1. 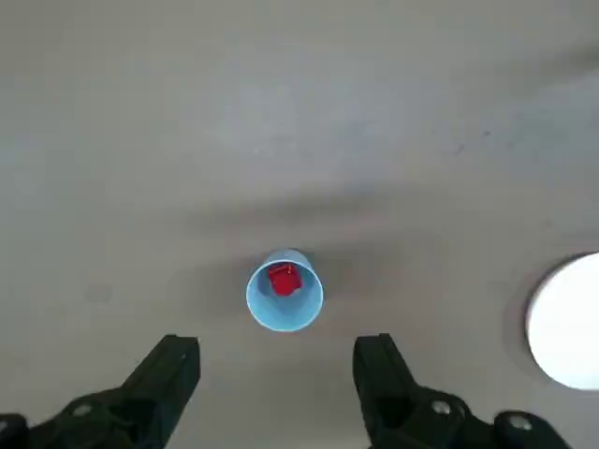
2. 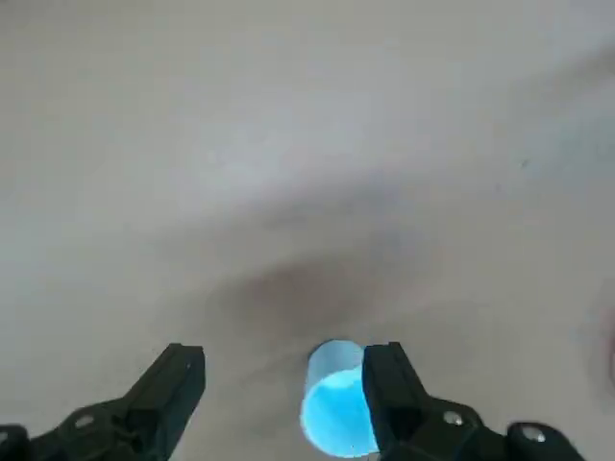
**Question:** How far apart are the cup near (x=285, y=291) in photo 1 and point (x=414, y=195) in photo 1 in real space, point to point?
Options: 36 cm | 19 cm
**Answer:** 19 cm

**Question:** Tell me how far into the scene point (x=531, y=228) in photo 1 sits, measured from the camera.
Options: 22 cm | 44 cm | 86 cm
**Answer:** 44 cm

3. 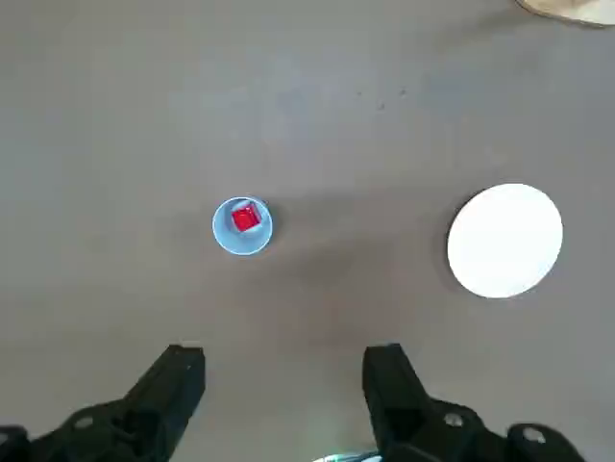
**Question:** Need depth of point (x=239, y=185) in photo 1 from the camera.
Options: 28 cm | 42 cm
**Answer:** 42 cm

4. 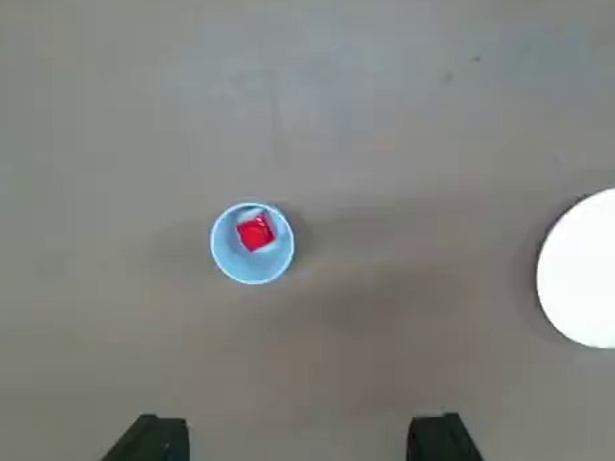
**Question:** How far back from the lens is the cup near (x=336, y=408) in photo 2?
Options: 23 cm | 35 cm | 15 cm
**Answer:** 35 cm

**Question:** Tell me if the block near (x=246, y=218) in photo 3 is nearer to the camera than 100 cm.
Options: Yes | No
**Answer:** Yes

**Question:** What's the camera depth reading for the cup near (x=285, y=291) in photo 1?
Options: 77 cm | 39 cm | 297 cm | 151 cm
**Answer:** 39 cm

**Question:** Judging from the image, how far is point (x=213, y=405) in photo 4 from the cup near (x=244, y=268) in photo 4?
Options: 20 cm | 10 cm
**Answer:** 20 cm

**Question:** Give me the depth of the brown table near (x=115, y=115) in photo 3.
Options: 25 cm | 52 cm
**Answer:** 52 cm

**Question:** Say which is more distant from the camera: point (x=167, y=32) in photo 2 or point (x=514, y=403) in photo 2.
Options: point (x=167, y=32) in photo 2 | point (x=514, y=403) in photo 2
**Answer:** point (x=514, y=403) in photo 2

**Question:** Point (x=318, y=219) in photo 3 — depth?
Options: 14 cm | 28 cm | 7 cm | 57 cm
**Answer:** 57 cm

